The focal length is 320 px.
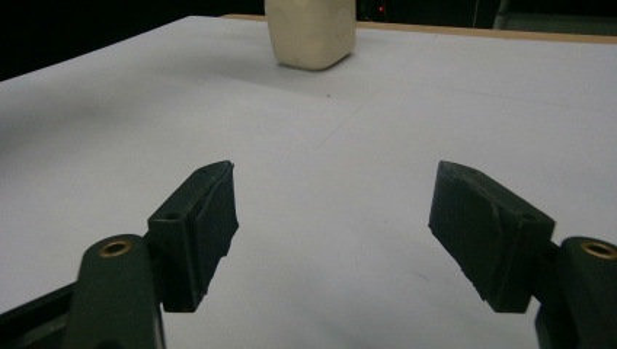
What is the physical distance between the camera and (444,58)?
33.8 centimetres

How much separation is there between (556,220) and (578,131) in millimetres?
93

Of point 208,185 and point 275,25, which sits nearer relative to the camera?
point 208,185

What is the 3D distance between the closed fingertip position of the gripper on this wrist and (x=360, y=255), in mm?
64

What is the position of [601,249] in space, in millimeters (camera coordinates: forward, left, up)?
(64, -59, -15)

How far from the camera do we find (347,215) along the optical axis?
18.5cm

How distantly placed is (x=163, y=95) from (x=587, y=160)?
0.376 meters

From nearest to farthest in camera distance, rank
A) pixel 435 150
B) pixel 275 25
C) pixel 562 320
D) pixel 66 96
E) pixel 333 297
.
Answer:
pixel 562 320 < pixel 333 297 < pixel 435 150 < pixel 275 25 < pixel 66 96

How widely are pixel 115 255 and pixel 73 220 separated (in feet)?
0.611

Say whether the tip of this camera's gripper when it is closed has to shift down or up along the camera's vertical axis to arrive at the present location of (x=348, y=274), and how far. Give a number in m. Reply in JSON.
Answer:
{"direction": "down", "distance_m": 0.043}

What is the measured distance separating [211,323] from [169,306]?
3.21 inches

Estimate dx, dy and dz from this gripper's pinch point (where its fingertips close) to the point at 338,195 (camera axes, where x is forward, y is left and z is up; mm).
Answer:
(86, -10, -7)

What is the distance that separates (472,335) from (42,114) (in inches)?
17.43

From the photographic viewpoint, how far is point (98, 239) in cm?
19.2

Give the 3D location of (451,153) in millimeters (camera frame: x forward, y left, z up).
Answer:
(216, -99, 14)

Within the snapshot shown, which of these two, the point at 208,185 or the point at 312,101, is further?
the point at 312,101

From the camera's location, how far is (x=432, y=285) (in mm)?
146

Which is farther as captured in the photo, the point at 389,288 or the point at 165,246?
the point at 389,288

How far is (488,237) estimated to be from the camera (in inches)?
2.99

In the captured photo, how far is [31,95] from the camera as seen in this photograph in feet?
1.297

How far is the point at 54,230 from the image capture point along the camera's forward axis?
0.665 feet

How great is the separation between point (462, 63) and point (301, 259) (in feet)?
0.909

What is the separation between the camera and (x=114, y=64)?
456 mm

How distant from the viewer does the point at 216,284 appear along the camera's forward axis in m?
0.159

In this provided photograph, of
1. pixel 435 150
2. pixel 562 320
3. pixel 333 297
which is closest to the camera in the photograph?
pixel 562 320

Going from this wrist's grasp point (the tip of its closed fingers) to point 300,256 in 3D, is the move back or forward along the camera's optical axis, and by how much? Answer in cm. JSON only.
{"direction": "forward", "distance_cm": 5.4}

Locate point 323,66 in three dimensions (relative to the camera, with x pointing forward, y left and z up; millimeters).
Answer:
(345, -17, 118)
